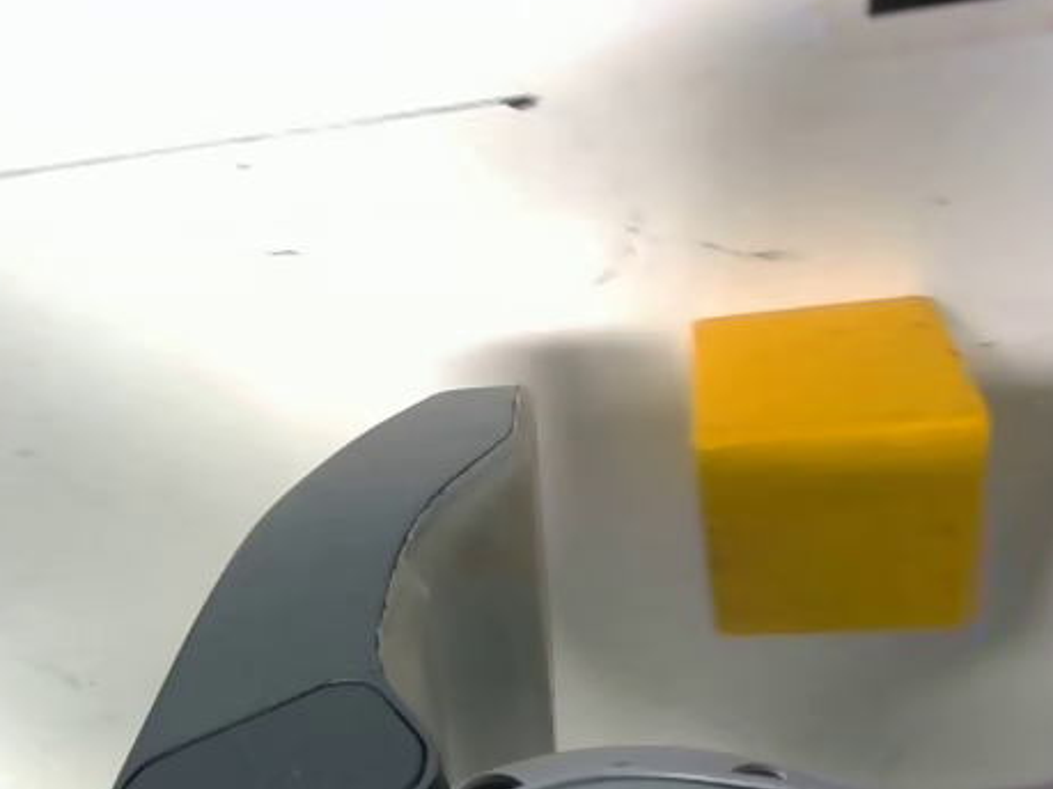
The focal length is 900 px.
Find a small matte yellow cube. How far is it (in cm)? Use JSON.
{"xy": [838, 413], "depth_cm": 12.2}
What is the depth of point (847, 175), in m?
0.141
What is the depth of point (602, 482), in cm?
18.4
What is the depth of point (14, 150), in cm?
16.0
